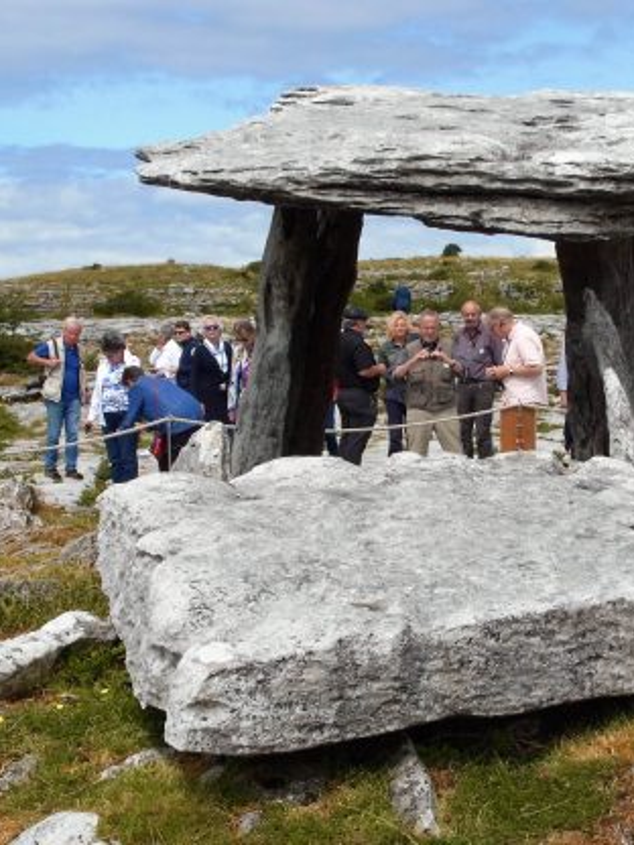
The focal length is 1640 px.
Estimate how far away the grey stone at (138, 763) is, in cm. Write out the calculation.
Endpoints: (98, 775), (170, 750)
Real span ≈ 39.1 cm
Apparent span = sqrt((170 - 98)^2 + (775 - 750)^2) = 76 px
Depth = focal length * real span / apparent span = 1640 * 39.1 / 76 = 843.7 cm
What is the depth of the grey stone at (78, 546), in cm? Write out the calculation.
Endpoints: (59, 555), (96, 555)
Real span ≈ 28.0 cm
Apparent span = 96 - 59 = 37 px
Depth = focal length * real span / apparent span = 1640 * 28.0 / 37 = 1241.1 cm
